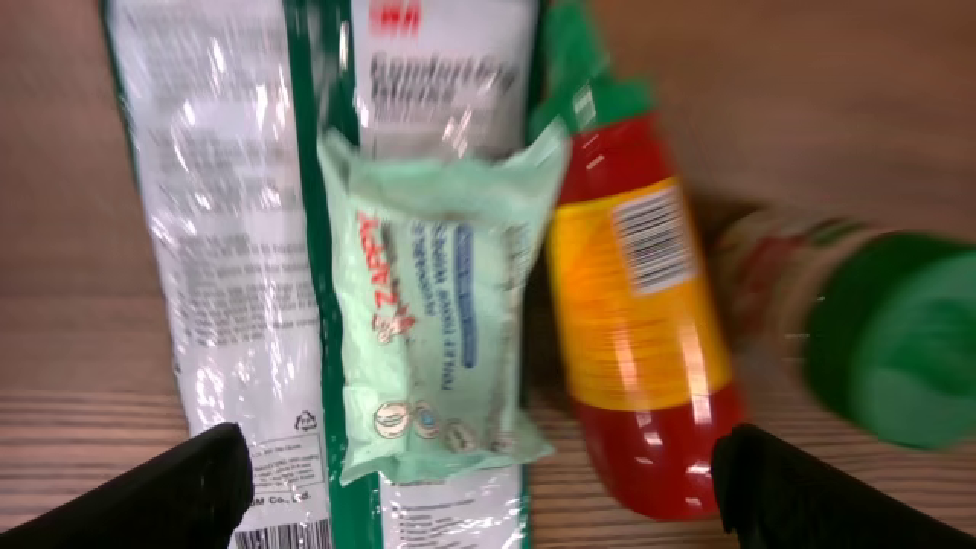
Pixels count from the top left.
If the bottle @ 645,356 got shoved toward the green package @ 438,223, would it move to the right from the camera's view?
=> no
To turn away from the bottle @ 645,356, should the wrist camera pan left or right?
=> left
